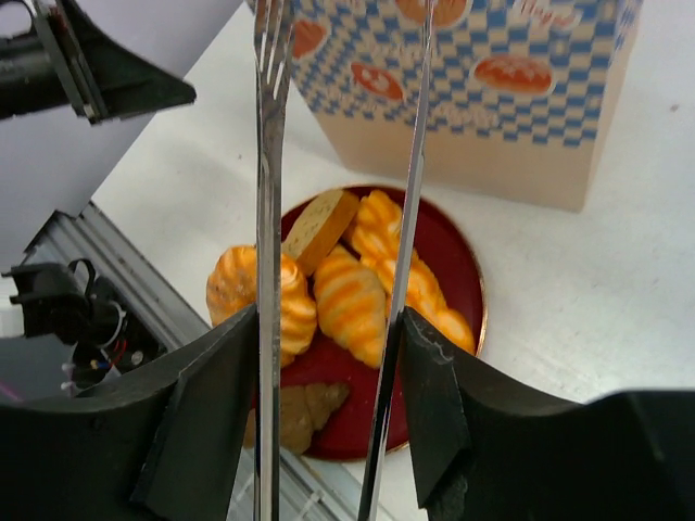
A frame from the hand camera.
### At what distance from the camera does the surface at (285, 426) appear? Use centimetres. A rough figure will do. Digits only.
39

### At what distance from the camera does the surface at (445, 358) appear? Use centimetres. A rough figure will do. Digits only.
9

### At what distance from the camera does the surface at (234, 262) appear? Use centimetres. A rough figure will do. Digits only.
44

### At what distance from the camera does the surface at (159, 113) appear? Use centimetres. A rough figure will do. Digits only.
76

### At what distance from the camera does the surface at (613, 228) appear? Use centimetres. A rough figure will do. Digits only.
40

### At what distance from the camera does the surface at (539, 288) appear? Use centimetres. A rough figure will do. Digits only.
41

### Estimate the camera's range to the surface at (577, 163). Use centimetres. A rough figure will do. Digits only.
35

